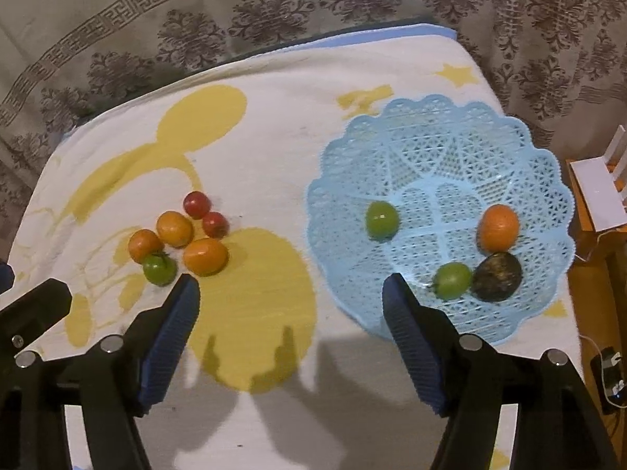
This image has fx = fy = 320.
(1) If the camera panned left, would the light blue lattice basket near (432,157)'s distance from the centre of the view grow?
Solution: yes
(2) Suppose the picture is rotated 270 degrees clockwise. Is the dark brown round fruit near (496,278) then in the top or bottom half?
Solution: top
